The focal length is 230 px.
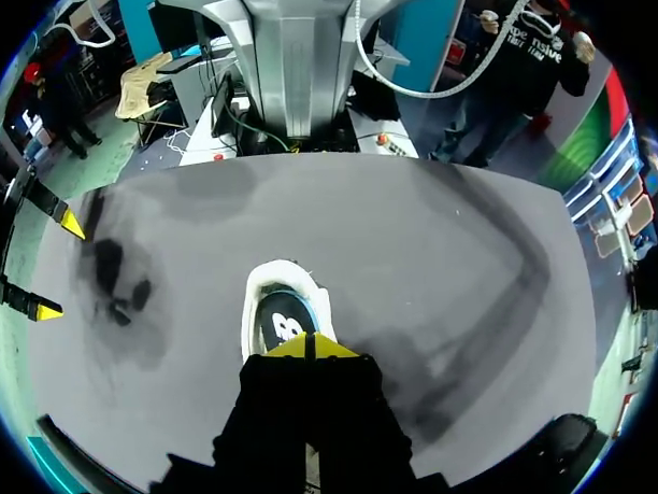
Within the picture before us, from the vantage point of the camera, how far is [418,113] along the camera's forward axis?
5.739ft

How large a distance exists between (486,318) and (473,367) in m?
0.078

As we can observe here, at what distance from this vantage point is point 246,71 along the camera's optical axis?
49.0cm

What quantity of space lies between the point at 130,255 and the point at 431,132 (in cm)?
205.7

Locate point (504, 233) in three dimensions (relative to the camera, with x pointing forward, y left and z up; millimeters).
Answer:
(345, -342, 29)

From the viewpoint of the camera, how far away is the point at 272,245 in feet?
0.966

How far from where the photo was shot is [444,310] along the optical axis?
277mm

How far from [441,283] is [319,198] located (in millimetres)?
216

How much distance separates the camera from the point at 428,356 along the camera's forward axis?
0.250 m

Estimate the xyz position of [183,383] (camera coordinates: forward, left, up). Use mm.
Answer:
(205, 183, -173)

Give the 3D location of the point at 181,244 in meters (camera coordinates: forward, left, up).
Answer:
(0.282, 0.215, 0.004)

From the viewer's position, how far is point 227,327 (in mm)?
245

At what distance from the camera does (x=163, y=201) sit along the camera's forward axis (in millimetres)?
308

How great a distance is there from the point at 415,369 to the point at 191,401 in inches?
11.29

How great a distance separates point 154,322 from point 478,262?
49.7cm

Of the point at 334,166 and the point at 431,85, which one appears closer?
the point at 334,166

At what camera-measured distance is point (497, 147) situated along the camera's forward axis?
92.3cm

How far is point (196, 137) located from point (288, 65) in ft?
1.527

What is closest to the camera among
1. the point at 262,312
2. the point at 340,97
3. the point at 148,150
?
the point at 262,312

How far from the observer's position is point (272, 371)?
7.5 cm

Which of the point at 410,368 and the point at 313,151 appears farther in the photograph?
the point at 313,151

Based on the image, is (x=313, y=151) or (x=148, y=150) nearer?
(x=313, y=151)

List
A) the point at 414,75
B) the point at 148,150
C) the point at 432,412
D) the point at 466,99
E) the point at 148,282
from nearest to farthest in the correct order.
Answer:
the point at 432,412
the point at 148,282
the point at 466,99
the point at 148,150
the point at 414,75
